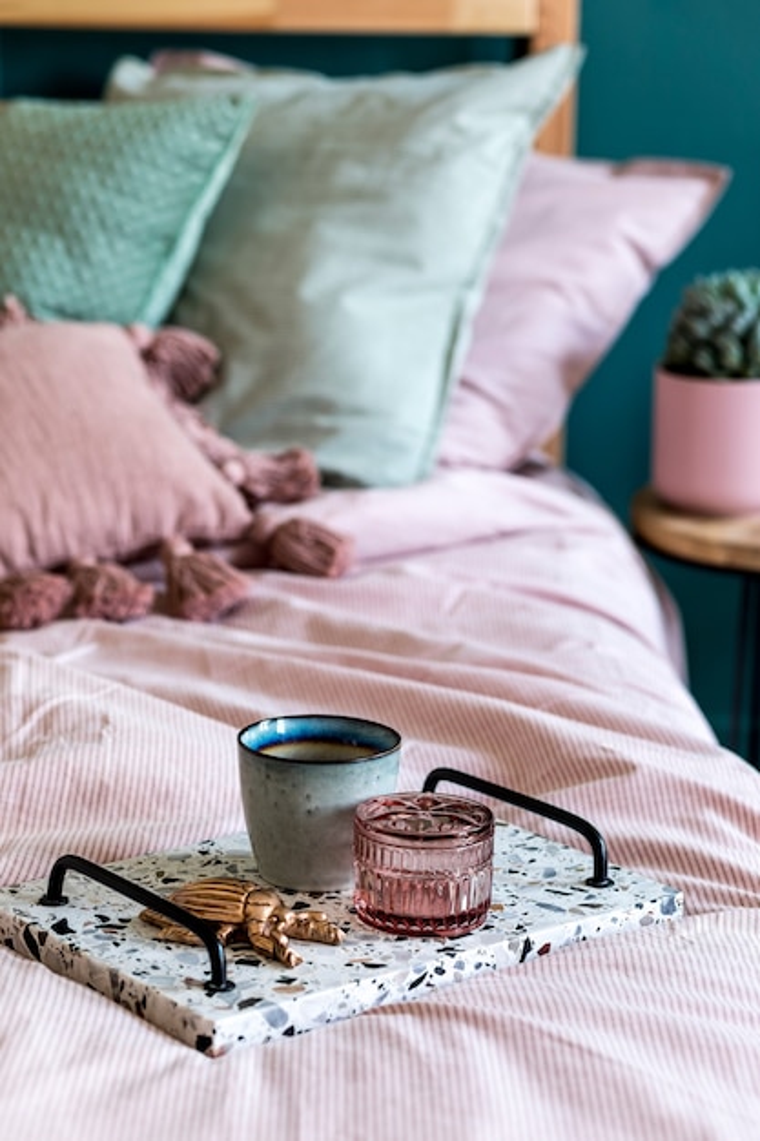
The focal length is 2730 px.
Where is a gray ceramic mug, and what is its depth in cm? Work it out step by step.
Position in the image: (312, 793)
Edges: (281, 886), (336, 717)
Size in pixels = √((336 - 281)² + (886 - 717)²) = 178 px
Physical size ≈ 10.8 cm
Distance from the camera = focal length · physical size / size in pixels = 2730 · 10.8 / 178 = 165.6 cm
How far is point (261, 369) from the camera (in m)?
2.822
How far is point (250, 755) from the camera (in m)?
1.667
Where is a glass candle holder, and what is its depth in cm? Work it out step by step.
Position in the image: (423, 863)
Edges: (392, 795), (456, 934)
Size in pixels = √((456 - 392)² + (934 - 795)²) = 153 px
Physical size ≈ 8.9 cm
Distance from the camera = focal length · physical size / size in pixels = 2730 · 8.9 / 153 = 158.8 cm
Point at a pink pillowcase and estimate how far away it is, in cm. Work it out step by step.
Position in the image: (567, 294)
Edges: (451, 465), (651, 163)
Size in pixels = √((651 - 451)² + (465 - 163)²) = 362 px
Physical size ≈ 40.6 cm
Distance from the camera = focal length · physical size / size in pixels = 2730 · 40.6 / 362 = 306.2 cm
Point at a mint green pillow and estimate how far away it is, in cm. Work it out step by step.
Position in the image: (352, 248)
Edges: (294, 442), (403, 73)
Size in pixels = √((403 - 294)² + (442 - 73)²) = 385 px
Physical size ≈ 40.8 cm
Distance from the camera = focal length · physical size / size in pixels = 2730 · 40.8 / 385 = 289.3 cm
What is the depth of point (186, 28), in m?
3.471
